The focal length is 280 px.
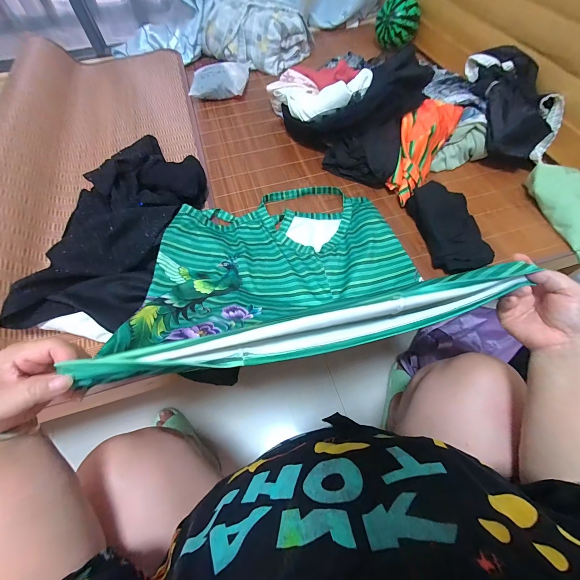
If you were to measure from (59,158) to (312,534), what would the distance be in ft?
3.28

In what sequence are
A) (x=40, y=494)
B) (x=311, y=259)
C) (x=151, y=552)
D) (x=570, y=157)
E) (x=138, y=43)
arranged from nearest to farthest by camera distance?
(x=40, y=494), (x=151, y=552), (x=311, y=259), (x=570, y=157), (x=138, y=43)

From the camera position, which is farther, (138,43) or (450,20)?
(138,43)

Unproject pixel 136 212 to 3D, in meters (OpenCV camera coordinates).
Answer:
(-0.303, -0.152, 0.545)

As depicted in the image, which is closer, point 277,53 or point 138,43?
point 277,53

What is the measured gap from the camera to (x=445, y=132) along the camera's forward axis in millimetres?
648

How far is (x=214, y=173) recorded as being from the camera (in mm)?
728

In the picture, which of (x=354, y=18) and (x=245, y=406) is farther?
(x=354, y=18)

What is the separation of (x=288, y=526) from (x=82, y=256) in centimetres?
51.0

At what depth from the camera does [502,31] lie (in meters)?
0.82

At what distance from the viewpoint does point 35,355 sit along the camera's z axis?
0.25 m

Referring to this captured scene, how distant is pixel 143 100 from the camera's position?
3.051ft

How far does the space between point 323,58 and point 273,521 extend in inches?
55.86

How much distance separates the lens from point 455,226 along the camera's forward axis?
53.3 centimetres

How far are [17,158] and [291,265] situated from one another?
711mm

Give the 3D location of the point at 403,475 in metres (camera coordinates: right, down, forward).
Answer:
(0.098, 0.160, 0.239)

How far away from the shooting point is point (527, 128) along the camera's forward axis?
610mm

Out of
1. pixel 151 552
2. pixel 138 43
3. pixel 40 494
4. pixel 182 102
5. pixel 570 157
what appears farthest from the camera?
pixel 138 43

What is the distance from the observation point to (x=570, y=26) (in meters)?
0.66

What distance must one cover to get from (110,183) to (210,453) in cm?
71.9

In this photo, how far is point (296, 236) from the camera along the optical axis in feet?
1.98

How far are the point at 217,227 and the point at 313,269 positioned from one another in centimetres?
24.1

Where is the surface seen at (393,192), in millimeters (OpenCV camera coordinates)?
(247, -231, 659)
